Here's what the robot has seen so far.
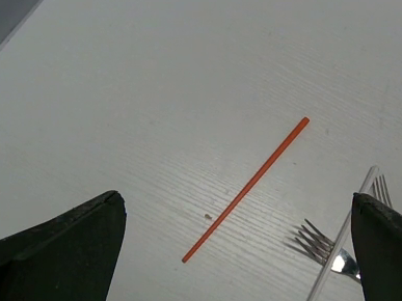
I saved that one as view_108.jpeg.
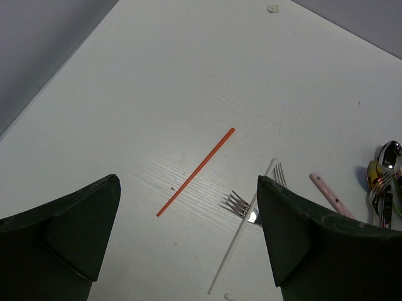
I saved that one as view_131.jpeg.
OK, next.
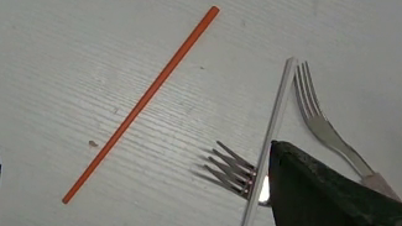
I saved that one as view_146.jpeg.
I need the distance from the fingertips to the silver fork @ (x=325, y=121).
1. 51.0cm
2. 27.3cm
2
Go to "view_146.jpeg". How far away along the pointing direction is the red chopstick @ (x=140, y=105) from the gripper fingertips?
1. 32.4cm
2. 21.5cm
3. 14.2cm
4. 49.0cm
3
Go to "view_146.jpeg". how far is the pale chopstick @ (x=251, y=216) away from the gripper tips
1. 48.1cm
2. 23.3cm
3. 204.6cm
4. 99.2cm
2
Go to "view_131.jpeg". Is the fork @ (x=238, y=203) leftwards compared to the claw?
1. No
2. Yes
1
